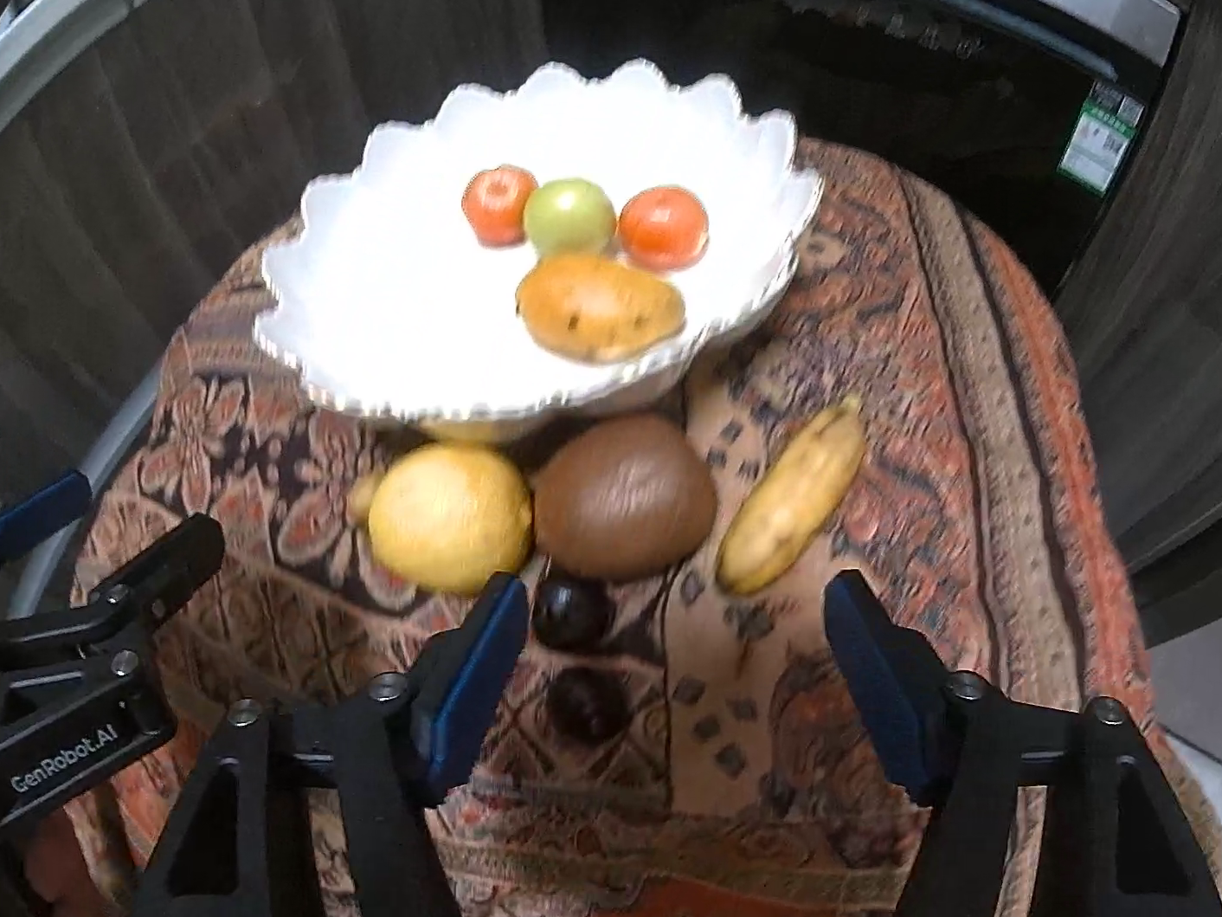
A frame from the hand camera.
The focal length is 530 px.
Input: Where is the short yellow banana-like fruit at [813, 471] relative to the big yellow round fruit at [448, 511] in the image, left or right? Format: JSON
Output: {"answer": "right"}
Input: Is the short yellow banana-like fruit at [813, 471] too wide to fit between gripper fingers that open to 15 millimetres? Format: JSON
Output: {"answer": true}
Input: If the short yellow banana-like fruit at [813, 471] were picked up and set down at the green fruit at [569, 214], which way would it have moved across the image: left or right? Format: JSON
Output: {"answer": "left"}
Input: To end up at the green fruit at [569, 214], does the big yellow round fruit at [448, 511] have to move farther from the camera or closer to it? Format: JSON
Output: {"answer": "farther"}
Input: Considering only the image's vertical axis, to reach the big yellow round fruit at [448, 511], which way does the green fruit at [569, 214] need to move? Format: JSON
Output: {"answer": "down"}
